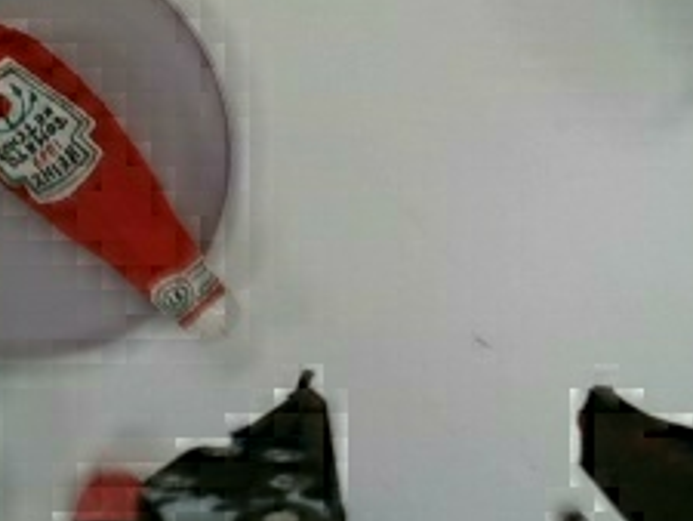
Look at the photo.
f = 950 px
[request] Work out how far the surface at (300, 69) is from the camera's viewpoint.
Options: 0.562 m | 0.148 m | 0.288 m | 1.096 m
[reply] 0.562 m
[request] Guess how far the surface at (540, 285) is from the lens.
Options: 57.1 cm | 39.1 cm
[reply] 57.1 cm
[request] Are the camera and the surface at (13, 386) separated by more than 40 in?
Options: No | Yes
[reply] No
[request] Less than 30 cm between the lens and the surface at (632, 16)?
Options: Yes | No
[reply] No
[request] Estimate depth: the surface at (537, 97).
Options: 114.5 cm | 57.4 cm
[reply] 57.4 cm
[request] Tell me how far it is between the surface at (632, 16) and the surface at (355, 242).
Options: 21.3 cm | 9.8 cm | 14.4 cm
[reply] 21.3 cm
